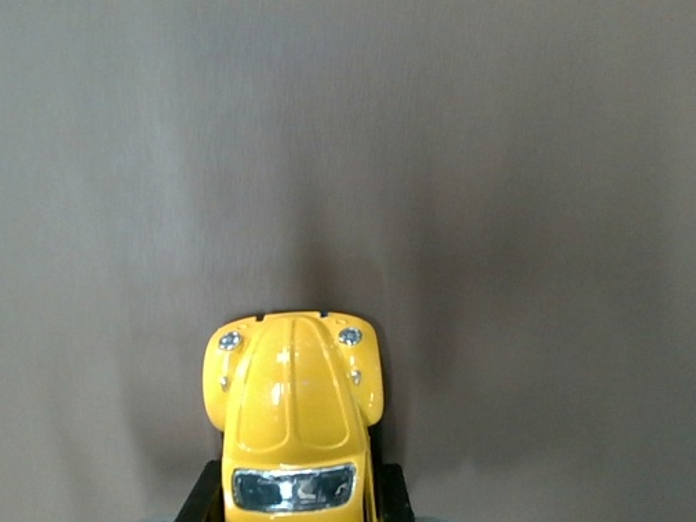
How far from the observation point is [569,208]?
0.150 meters

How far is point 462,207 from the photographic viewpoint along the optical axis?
14.8 cm

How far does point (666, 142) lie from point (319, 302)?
105 mm

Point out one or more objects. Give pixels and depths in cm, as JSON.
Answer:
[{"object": "yellow beetle car", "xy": [295, 441], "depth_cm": 12.0}]

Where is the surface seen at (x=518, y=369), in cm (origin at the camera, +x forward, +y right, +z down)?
(15.3, 4.9, 3.2)

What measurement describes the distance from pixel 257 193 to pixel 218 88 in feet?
0.096

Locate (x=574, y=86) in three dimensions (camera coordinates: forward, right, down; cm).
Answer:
(14.7, 6.1, -4.7)

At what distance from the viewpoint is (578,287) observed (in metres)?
0.152

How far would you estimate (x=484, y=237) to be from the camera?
0.149m

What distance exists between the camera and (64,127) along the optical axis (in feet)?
0.467

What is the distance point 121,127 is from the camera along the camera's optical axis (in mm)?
143

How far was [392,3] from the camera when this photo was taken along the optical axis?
143 mm

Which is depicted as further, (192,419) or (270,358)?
(192,419)

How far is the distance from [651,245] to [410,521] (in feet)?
0.330

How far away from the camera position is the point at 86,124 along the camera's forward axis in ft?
0.468

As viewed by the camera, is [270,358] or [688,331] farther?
[688,331]

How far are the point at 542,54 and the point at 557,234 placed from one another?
0.159 feet
